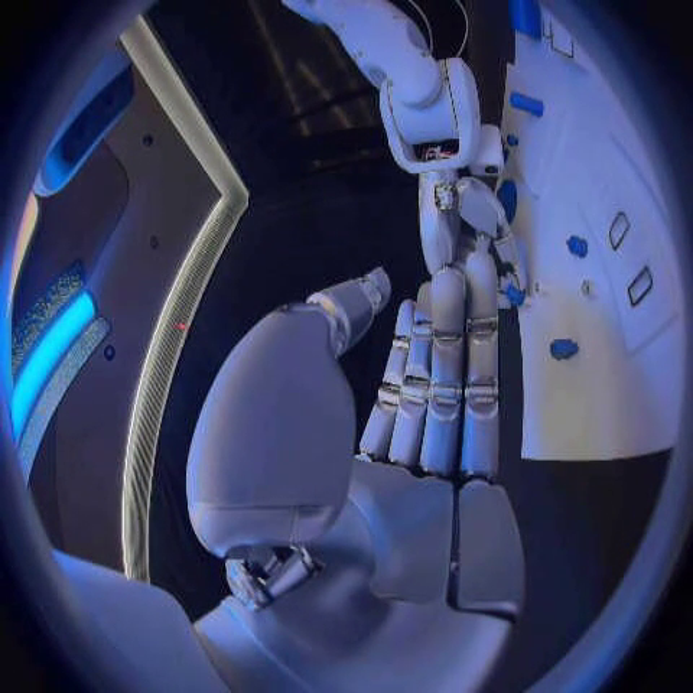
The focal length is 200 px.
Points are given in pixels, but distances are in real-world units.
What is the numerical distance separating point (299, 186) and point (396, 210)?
807 mm

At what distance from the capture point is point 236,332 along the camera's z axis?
2.973ft

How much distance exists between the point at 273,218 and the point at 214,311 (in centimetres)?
63.4

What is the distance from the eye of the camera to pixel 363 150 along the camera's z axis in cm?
105.0

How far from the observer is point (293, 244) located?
99.6 centimetres

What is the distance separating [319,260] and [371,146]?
78.8 centimetres

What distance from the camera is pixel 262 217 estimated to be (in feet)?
4.056

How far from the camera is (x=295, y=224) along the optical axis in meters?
1.062

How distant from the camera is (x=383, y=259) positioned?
2.617 feet

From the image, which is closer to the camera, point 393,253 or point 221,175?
point 393,253

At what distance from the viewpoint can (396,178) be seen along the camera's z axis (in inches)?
38.07

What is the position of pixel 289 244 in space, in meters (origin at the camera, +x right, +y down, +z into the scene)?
(-0.345, -0.464, 1.010)

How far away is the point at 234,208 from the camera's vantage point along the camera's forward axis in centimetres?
131.8

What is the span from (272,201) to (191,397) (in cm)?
125.0

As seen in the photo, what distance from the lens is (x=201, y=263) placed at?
1.084 meters

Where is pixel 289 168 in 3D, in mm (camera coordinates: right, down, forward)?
(-488, -1145, 1256)

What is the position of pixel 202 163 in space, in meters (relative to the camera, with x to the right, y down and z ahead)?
(-1.201, -1.193, 1.024)

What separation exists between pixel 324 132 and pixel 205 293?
122.7 cm

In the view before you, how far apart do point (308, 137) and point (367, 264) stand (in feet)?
3.381

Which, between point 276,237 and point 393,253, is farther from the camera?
point 276,237
